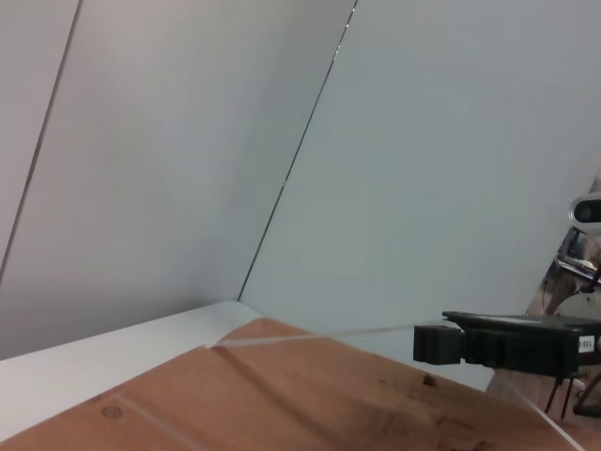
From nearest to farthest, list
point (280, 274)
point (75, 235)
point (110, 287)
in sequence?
point (75, 235) < point (110, 287) < point (280, 274)

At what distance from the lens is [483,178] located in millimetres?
770

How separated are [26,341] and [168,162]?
0.896 feet

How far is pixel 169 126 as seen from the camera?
0.71 meters

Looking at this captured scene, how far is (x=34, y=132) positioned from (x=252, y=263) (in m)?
0.46

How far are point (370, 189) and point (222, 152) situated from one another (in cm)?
22.6

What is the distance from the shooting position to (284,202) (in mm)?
932

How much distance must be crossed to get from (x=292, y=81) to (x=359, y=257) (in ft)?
0.93

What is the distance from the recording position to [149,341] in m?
0.72

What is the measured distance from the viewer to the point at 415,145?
0.82 metres

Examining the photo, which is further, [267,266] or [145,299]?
[267,266]

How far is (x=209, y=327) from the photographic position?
0.83 meters

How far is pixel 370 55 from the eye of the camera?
0.85m

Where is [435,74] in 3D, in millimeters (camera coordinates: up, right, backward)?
(213, 196, -801)

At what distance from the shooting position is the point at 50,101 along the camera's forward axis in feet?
1.91

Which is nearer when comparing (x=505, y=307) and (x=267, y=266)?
(x=505, y=307)

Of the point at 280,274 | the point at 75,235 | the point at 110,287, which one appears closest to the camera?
the point at 75,235

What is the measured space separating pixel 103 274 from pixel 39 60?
28.1 centimetres

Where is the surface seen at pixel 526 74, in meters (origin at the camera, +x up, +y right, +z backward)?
(0.197, 0.298, -0.741)

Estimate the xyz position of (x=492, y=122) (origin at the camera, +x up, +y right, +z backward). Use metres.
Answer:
(0.140, 0.263, -0.763)

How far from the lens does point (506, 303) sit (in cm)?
76.0

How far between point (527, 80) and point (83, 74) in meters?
0.54

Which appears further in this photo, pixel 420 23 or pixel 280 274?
pixel 280 274
